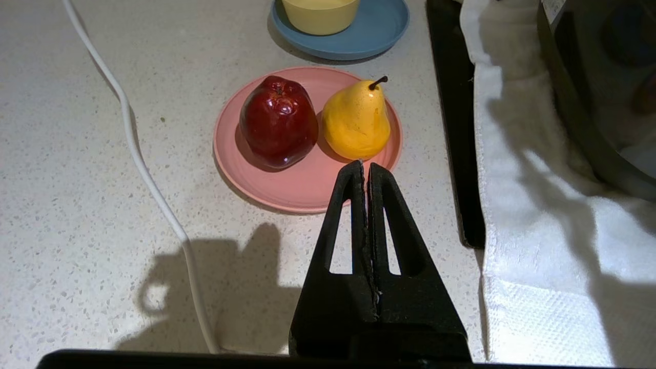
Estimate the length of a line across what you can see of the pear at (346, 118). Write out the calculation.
Real size ≈ 6.6 cm
Endpoints: (322, 120), (387, 117)
Size in the image = √((387 - 322)² + (120 - 117)²) = 65 px
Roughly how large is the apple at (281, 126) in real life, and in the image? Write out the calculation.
Real size ≈ 8.1 cm
Endpoints: (258, 85), (300, 159)
Size in the image = √((300 - 258)² + (159 - 85)²) = 85 px
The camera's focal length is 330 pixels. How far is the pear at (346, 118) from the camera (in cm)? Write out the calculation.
Distance = focal length × real size / size in the image = 330 × 6.6 / 65 = 33.5 cm
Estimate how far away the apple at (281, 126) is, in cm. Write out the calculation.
Distance = focal length × real size / size in the image = 330 × 8.1 / 85 = 31.4 cm
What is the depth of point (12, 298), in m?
0.284
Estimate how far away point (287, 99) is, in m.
0.297
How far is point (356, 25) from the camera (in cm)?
51.1
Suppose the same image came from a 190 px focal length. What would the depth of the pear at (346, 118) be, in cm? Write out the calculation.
Distance = focal length × real size / size in the image = 190 × 6.6 / 65 = 19.3 cm
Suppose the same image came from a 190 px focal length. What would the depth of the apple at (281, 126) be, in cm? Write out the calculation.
Distance = focal length × real size / size in the image = 190 × 8.1 / 85 = 18.1 cm
